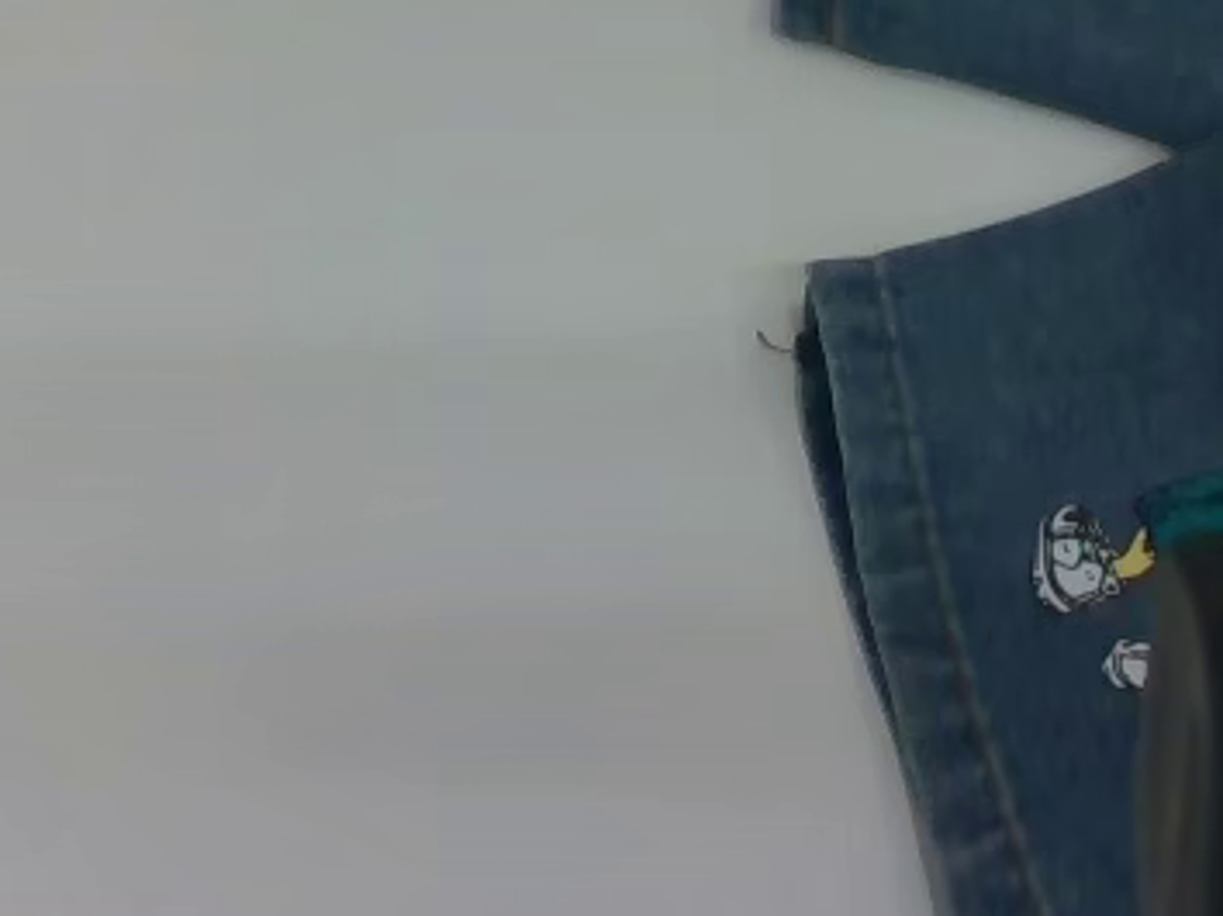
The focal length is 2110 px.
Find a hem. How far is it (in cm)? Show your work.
Pixel: (872, 471)
Edge pixels: (870, 659), (963, 635)
Apparent size = sqrt((963 - 870)^2 + (659 - 635)^2) = 96 px
Physical size ≈ 2.1 cm
Depth = focal length * physical size / apparent size = 2110 * 2.1 / 96 = 46.2 cm
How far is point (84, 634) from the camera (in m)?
0.457
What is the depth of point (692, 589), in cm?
47.0
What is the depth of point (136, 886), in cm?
42.6
